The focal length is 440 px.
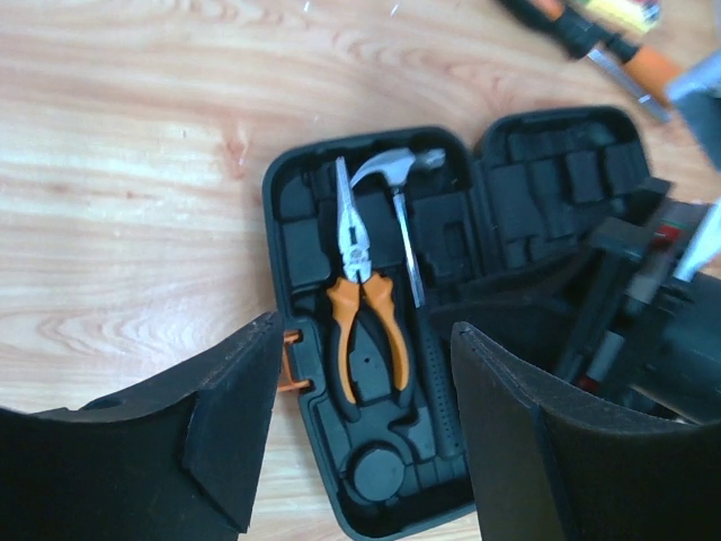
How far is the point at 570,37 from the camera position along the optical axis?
1.110ft

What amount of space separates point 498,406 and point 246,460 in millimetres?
62

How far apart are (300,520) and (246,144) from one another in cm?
25.0

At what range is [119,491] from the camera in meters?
0.057

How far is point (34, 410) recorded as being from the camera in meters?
0.250

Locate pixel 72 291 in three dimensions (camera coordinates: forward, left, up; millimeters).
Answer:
(257, 174, -10)

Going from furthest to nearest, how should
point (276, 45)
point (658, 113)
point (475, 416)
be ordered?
point (658, 113), point (276, 45), point (475, 416)

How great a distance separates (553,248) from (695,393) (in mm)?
183

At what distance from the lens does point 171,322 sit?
27.2 centimetres

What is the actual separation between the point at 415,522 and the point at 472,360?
0.711 ft

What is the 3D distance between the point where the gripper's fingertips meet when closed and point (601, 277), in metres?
0.086

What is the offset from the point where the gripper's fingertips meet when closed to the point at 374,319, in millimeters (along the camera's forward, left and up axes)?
(135, -5, -10)

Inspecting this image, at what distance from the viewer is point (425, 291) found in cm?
30.1

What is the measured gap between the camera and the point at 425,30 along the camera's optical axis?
0.325 metres

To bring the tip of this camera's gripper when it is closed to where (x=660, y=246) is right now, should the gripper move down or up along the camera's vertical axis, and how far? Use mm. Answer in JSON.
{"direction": "up", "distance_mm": 29}

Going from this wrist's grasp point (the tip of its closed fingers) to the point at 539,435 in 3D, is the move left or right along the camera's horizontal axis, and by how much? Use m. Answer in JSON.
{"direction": "right", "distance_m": 0.028}

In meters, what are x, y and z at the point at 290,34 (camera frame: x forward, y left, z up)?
(0.297, 0.053, 0.163)

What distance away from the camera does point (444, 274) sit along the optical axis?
295 millimetres

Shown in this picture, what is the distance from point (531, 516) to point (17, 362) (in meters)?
0.287

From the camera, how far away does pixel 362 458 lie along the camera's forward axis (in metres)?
0.284

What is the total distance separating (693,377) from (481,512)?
0.359ft

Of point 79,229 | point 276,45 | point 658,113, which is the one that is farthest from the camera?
point 658,113

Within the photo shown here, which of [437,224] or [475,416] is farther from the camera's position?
[437,224]

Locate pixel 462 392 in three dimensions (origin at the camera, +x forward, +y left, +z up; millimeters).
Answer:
(126, -27, -34)

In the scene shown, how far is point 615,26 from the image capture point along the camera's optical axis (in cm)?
37.3

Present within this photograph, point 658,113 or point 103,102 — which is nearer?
point 103,102

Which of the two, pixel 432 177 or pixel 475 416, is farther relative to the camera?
pixel 432 177
